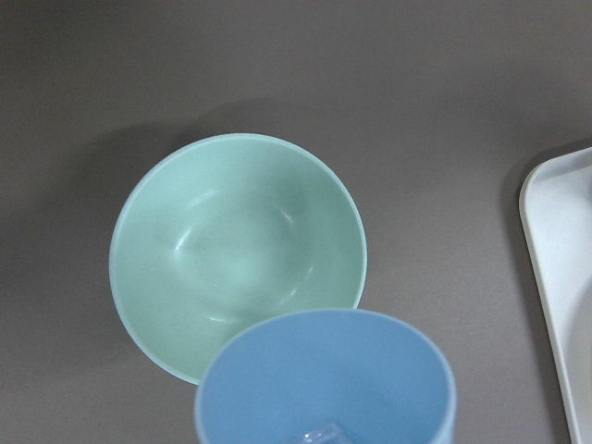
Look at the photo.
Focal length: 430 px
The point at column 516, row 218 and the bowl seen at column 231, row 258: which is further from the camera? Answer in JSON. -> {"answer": "point at column 516, row 218"}
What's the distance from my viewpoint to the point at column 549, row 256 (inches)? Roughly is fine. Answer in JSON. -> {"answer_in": 12}
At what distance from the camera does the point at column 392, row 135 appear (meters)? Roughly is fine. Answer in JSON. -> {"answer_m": 0.30}
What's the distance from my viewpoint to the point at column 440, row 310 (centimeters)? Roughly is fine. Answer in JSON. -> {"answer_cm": 30}
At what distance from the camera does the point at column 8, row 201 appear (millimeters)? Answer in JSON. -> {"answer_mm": 253}
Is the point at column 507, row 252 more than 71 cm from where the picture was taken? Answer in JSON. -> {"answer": false}
